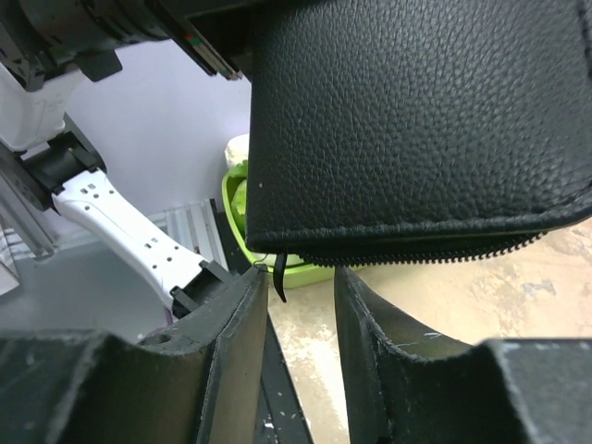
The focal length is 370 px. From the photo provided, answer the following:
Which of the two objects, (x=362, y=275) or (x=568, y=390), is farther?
(x=362, y=275)

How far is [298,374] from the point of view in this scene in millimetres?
501

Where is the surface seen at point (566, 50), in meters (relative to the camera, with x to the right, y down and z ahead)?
(0.063, -0.043, 0.086)

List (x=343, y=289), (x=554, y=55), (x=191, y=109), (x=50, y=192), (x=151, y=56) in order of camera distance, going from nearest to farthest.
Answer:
(x=554, y=55), (x=343, y=289), (x=50, y=192), (x=151, y=56), (x=191, y=109)

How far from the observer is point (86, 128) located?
1.795 feet

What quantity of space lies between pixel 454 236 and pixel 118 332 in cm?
56.3

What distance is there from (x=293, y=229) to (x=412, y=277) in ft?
1.791

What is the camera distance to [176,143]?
618 millimetres

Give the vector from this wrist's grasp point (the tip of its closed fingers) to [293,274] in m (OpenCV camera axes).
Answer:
(-0.013, 0.050, 0.379)

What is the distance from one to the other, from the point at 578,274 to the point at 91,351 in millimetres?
770

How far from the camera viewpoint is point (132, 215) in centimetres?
43.9

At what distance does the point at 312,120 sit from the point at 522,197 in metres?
0.061

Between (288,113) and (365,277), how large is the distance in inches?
20.59

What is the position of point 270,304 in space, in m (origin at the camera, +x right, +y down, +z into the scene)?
(-0.052, 0.122, 0.575)

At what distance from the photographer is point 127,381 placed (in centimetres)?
3.4

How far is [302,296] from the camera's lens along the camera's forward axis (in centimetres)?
58.7

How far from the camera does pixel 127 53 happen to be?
0.495 meters

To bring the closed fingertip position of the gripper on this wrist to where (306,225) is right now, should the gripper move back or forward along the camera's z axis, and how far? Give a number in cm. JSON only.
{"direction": "back", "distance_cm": 4.4}

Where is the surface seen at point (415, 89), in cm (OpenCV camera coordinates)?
(3.0, -3.7, 9.8)

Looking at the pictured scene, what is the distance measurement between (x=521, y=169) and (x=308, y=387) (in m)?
0.469

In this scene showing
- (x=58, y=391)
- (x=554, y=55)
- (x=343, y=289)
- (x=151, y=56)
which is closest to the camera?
(x=58, y=391)

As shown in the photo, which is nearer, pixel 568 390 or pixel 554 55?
pixel 568 390

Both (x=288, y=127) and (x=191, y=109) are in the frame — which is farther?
(x=191, y=109)

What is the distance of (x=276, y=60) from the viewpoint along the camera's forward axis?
123 mm

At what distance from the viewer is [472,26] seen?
9.5cm

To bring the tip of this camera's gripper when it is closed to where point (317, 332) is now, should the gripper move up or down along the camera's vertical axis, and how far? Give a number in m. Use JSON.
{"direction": "down", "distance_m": 0.139}

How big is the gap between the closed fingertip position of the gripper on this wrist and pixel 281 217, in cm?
4.6
